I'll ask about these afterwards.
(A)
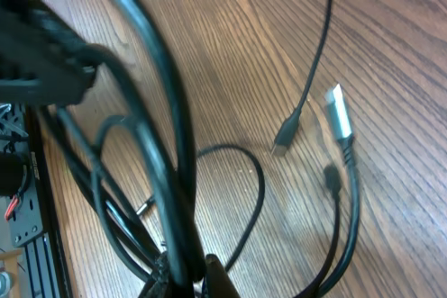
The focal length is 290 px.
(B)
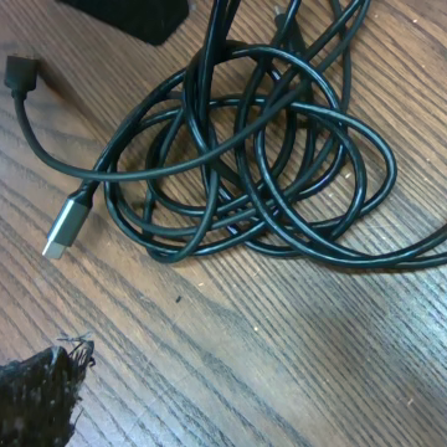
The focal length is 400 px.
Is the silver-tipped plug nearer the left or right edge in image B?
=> left
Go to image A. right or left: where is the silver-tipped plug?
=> right
